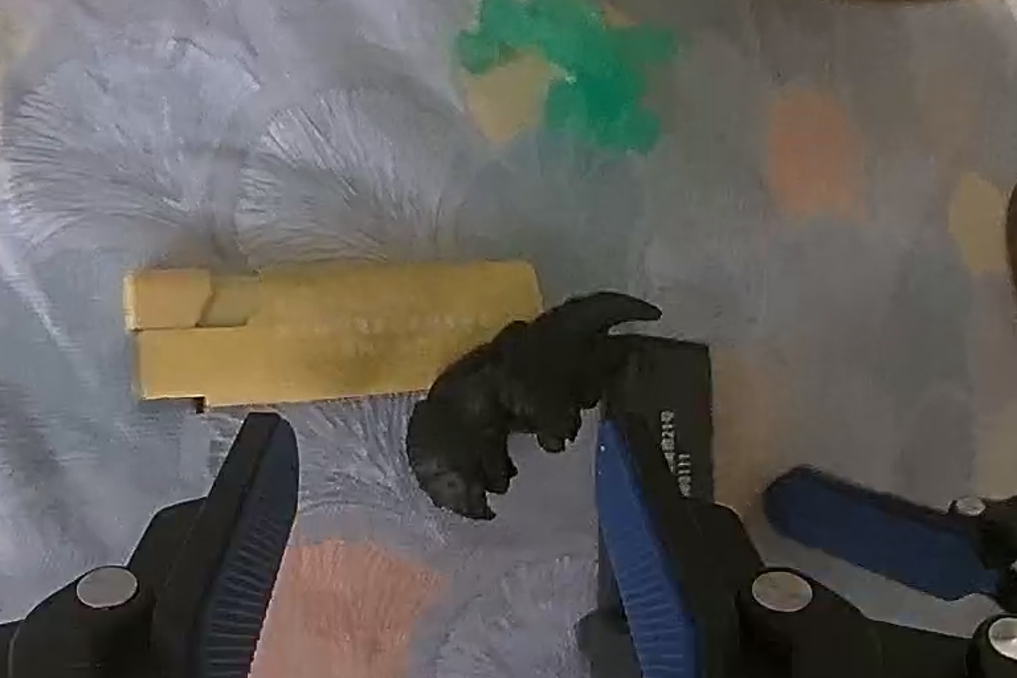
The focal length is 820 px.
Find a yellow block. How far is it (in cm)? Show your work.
Pixel: (321, 330)
Opposite edges: (330, 262), (335, 397)
Span in pixels = √((335 - 330)² + (397 - 262)²) = 135 px
Actual span ≈ 2.4 cm
Distance from the camera = focal length · actual span / span in pixels = 820 · 2.4 / 135 = 14.6 cm
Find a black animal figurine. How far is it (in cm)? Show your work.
Pixel: (534, 378)
Opposite edges: (487, 343), (575, 436)
Span in pixels = √((575 - 487)² + (436 - 343)²) = 128 px
Actual span ≈ 2.2 cm
Distance from the camera = focal length · actual span / span in pixels = 820 · 2.2 / 128 = 14.1 cm
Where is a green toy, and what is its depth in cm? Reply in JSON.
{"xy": [593, 102], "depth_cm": 17.7}
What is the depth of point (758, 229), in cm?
20.2
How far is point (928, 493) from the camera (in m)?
0.199
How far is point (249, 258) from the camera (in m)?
0.148
